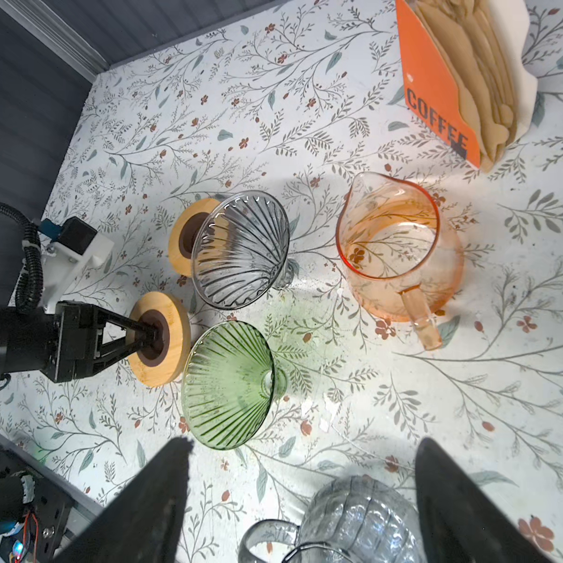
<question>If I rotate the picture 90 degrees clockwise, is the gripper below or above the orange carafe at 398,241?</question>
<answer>above</answer>
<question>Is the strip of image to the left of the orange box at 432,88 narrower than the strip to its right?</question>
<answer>no</answer>
